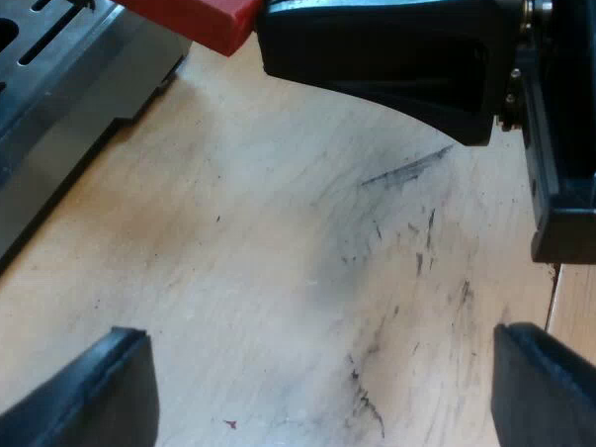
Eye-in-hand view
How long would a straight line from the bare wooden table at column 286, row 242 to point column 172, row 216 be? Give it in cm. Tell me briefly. Around 6.0 centimeters, point to point.
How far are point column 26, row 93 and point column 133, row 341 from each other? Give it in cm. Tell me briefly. About 20.0 centimeters.
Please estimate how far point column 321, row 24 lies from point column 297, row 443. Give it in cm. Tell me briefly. Close to 17.5 centimeters.
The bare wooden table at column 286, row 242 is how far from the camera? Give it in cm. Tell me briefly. I'd estimate 31.0 centimeters.
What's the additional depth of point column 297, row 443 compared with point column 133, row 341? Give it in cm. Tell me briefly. I'd say 15.0 centimeters.
